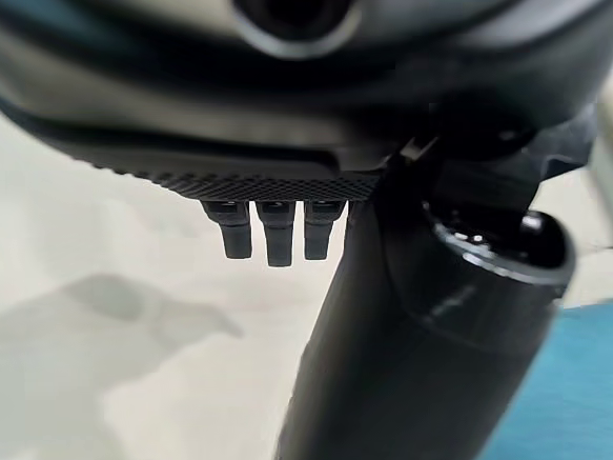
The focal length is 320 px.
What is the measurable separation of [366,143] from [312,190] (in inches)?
0.93

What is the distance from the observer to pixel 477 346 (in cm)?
6.9

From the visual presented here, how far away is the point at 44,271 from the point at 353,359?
22.0cm

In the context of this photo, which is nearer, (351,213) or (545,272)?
(545,272)

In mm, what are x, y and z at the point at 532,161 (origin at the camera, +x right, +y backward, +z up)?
(46, -65, 14)

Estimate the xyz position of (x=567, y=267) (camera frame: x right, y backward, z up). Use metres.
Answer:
(0.056, -0.068, -0.008)

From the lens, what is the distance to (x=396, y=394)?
82 mm

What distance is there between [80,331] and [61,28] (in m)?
0.221

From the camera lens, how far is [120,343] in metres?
0.222

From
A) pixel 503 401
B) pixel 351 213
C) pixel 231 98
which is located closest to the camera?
pixel 231 98

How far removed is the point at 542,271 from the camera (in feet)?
0.218

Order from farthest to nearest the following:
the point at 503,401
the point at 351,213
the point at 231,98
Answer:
the point at 351,213, the point at 503,401, the point at 231,98

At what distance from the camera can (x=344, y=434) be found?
9.4 centimetres

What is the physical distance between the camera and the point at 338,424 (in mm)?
95

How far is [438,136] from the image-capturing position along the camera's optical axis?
0.205ft

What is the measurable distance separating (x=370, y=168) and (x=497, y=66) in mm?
29

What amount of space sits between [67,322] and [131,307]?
1.48 inches

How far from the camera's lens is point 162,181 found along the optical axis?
0.081m

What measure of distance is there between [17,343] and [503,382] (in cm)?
25.3

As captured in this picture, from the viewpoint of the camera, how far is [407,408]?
8.2 cm

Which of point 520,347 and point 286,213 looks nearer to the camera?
point 520,347

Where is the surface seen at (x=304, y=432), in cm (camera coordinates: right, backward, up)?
(-0.1, -10.8, -6.9)
